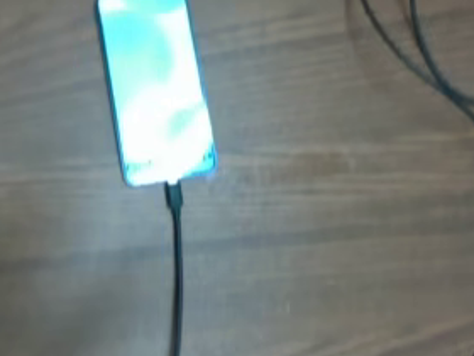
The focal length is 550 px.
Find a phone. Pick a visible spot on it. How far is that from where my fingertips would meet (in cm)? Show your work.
Where the fingertips would meet: pixel (176, 352), depth: about 9.5 cm
Phone: pixel (149, 48), depth: about 44.8 cm
Ahead = object depth - fingertip depth = 44.8 - 9.5 = 35.3 cm
Right of the fingertips: about -2.5 cm
Down from the fingertips: about -12.2 cm
Straight-line distance = sqrt(ahead^2 + right^2 + down^2) = sqrt(35.3^2 + (-2.5)^2 + (-12.2)^2) = 37.4 cm
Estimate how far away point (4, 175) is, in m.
0.423
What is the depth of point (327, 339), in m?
0.456
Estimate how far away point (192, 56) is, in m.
0.454
